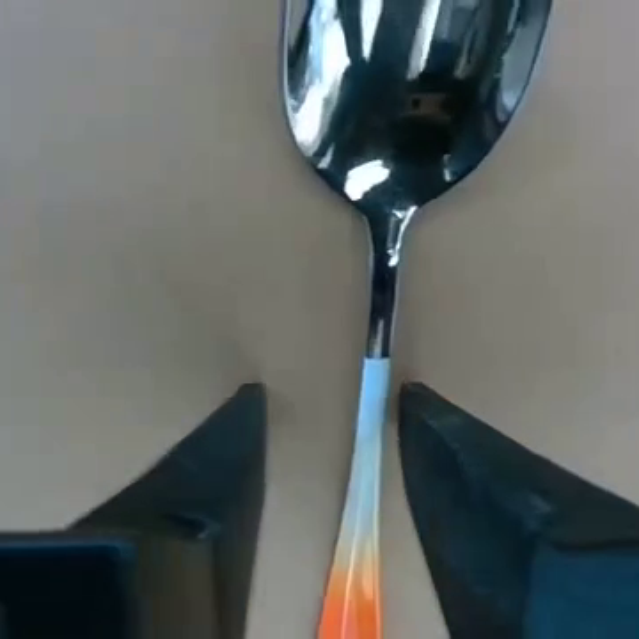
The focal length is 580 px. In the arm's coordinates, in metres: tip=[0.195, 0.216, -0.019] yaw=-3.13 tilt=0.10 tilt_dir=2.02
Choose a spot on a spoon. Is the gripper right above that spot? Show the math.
Spoon: pixel (410, 89)
Spot straight below the gripper: (350, 417)
Gap right in the image ~ 0.007 m
Gap up in the image ~ 0.058 m
Image right, in the arm's axes = (cos(yaw), sin(yaw)) = (cos(-3.13), sin(-3.13)) = (-1.000, -0.012)
Image up, in the arm's axes = (-sin(yaw), cos(yaw)) = (0.012, -1.000)
Move = gap right * image right + gap up * image up = 0.007 * (-1.000, -0.012) + 0.058 * (0.012, -1.000) = (-0.006, -0.058) m
Goal = tip + move = (0.195, 0.216) + (-0.006, -0.058) = (0.189, 0.158) m
Length of the move = sqrt((-0.006)**2 + (-0.058)**2) = 0.058 m
Lined up (within 0.02 m)? 0.058 >= 0.02, so no
